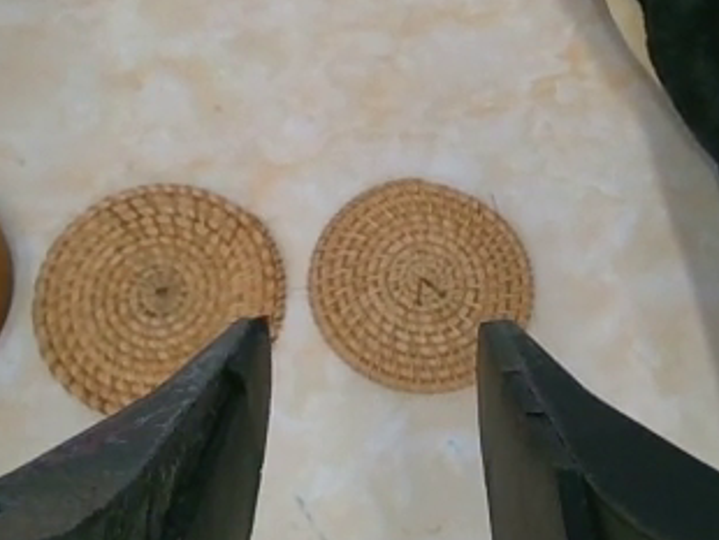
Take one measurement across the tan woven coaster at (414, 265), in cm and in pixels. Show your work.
Real span ≈ 9.7 cm
Opposite edges: (346, 360), (488, 207)
Apparent span = sqrt((488 - 346)^2 + (360 - 207)^2) = 209 px
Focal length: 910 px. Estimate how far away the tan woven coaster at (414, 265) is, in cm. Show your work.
Distance from the camera = focal length * real span / apparent span = 910 * 9.7 / 209 = 42.2 cm
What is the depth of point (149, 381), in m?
0.376
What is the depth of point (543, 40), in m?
0.464
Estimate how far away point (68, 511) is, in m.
0.074
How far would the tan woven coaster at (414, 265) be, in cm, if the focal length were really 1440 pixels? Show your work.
Distance from the camera = focal length * real span / apparent span = 1440 * 9.7 / 209 = 66.8 cm
